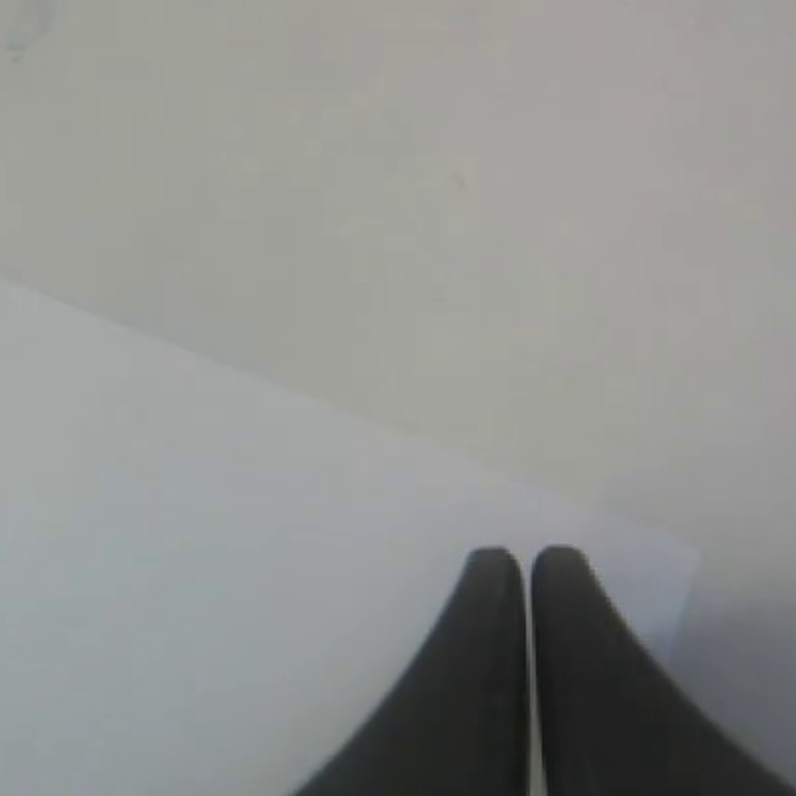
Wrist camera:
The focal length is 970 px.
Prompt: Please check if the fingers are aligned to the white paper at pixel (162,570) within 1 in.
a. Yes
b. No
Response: b. No

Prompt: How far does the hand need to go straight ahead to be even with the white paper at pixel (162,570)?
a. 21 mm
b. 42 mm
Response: b. 42 mm

